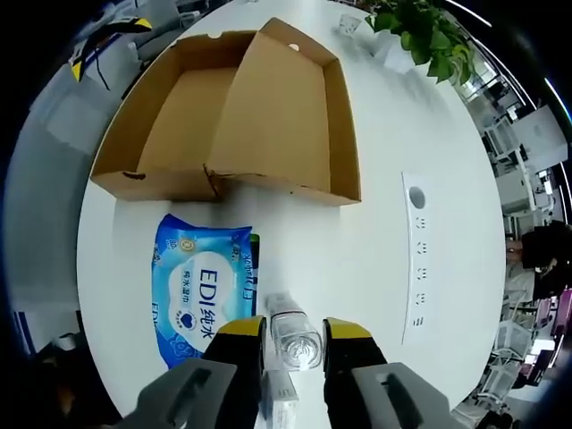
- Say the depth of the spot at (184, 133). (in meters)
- 0.217 meters.
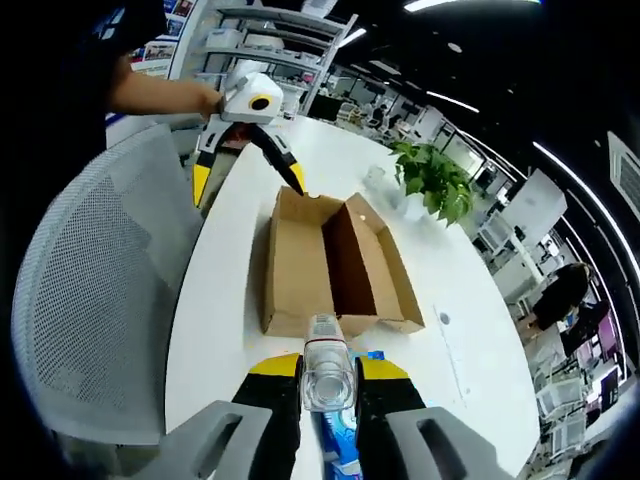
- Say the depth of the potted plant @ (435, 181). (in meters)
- 0.614 meters.
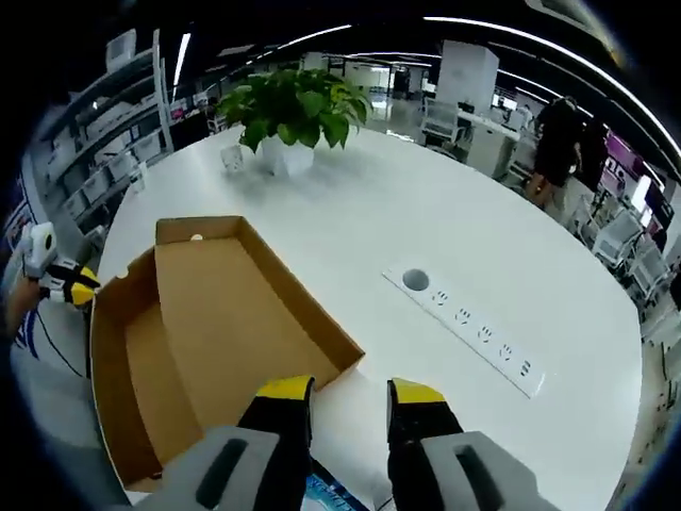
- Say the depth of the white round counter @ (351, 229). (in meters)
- 0.398 meters.
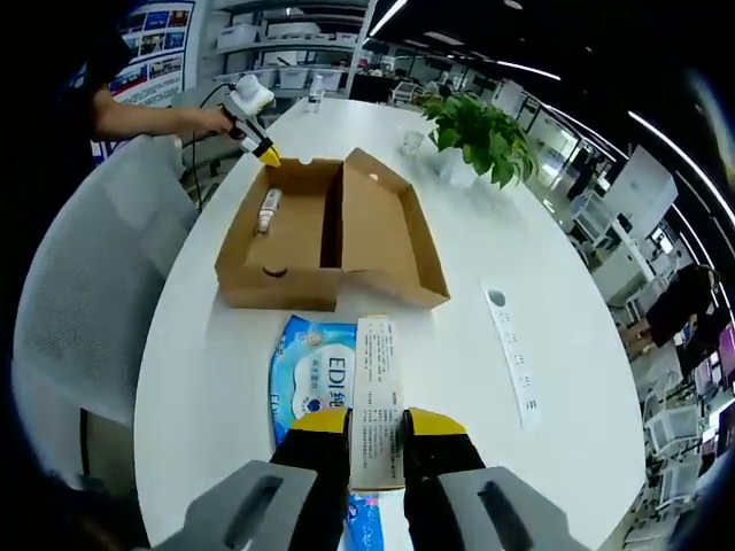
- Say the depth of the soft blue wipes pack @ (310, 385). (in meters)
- 0.241 meters.
